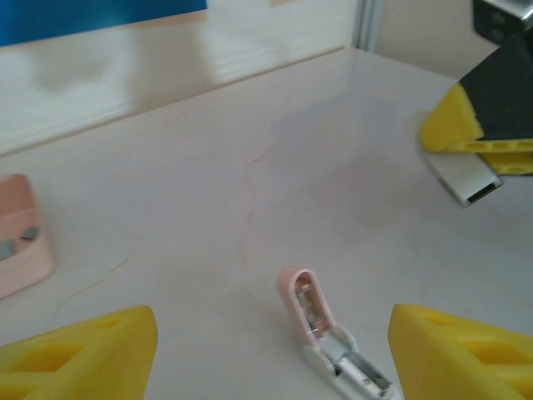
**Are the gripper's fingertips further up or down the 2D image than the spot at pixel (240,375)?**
up

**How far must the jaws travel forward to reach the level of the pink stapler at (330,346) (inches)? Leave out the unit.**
3.4

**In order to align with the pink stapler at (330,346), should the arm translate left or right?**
right

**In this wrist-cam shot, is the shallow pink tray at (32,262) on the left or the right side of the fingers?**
left

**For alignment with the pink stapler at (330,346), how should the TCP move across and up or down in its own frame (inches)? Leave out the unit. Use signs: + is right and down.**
[1.6, 4.4]

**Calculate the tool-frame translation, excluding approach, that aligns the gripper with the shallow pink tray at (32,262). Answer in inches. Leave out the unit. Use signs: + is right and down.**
[-7.9, 3.7]

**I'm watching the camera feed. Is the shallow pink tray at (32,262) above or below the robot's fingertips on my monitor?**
above

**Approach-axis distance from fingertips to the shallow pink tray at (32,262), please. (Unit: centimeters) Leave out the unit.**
15.3

